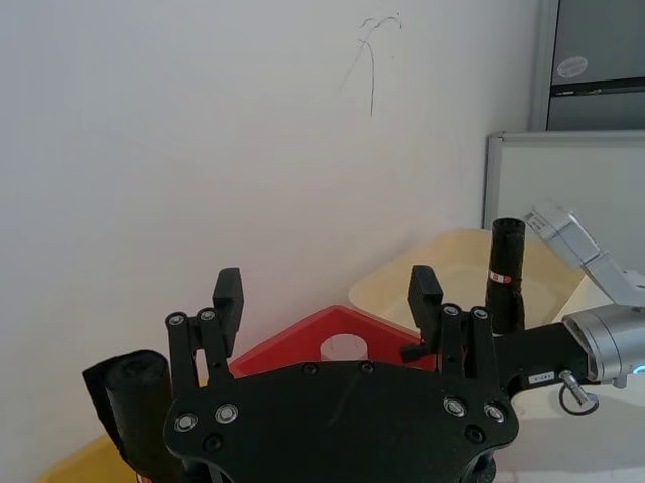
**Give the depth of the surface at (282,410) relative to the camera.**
~111 millimeters

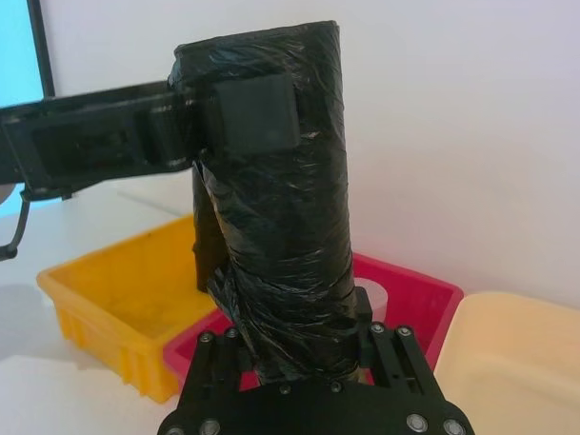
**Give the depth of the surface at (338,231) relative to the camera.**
~125 millimeters

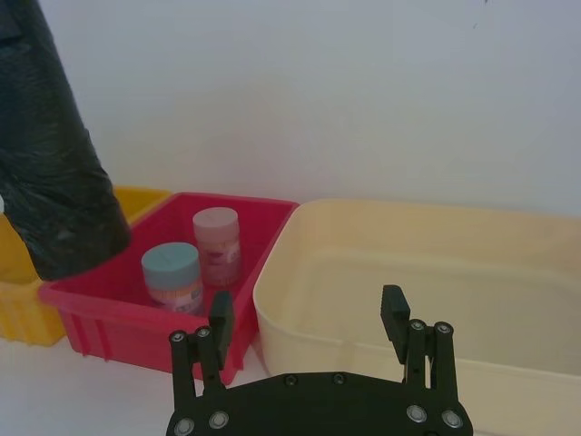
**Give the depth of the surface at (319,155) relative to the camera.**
~503 millimeters

